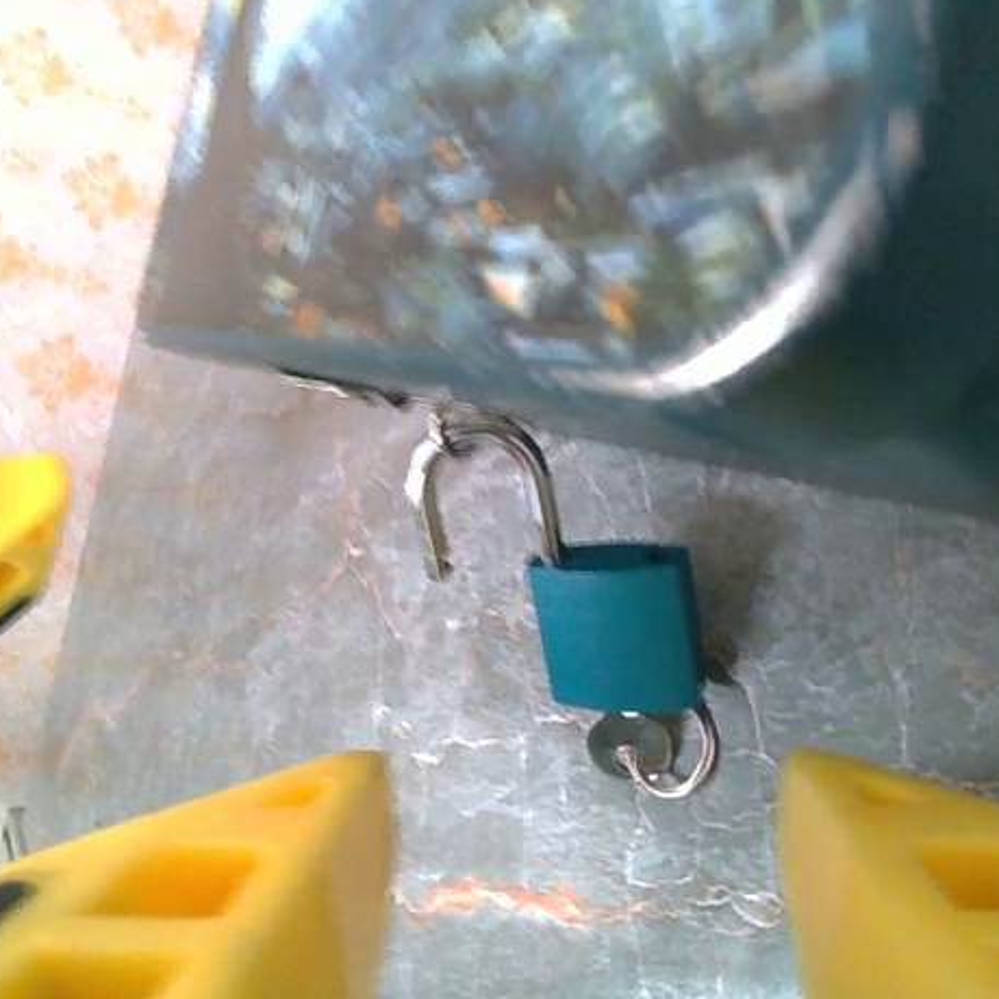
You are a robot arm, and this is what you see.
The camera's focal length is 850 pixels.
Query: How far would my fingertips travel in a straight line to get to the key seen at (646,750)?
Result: around 5 cm
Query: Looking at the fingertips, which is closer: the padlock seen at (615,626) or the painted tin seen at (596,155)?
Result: the padlock
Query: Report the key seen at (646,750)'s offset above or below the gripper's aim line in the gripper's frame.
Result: down 3 cm
